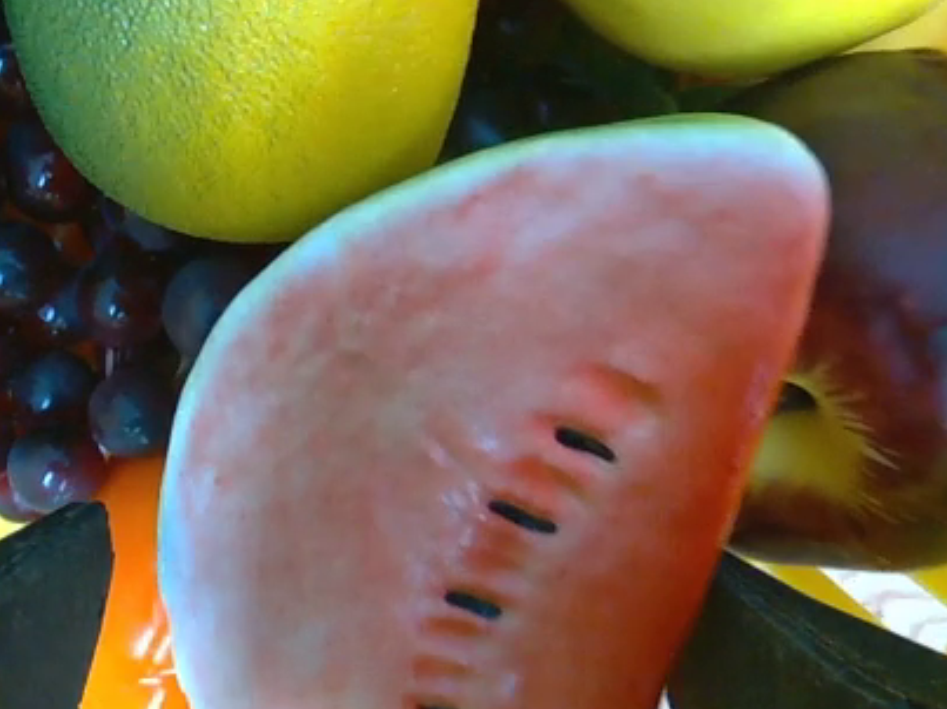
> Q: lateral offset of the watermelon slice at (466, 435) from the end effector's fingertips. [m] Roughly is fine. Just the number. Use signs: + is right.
+0.01
